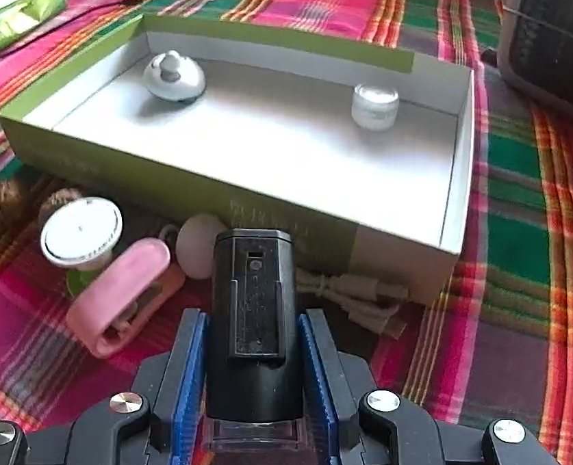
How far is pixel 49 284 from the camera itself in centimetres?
16.7

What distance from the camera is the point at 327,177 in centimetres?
21.0

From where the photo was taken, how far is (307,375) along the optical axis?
0.103 m

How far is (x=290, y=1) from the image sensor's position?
0.385 m

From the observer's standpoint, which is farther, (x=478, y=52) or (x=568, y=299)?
(x=478, y=52)

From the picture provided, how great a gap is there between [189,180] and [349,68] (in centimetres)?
14.8

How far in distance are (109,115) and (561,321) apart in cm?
27.9

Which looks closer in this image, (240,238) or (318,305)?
(240,238)

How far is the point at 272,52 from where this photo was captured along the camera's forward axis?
0.267m

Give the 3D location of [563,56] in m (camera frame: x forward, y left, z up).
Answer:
(0.229, -0.198, 0.119)

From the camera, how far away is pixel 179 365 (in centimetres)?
9.1

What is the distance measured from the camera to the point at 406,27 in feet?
1.132

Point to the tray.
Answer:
(449,195)

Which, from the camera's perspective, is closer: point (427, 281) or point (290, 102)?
point (427, 281)

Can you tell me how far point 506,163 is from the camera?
22.4cm

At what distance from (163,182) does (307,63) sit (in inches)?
5.70

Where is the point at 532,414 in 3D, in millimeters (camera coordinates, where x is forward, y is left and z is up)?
(133, -97, -71)

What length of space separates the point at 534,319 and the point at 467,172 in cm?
7.1
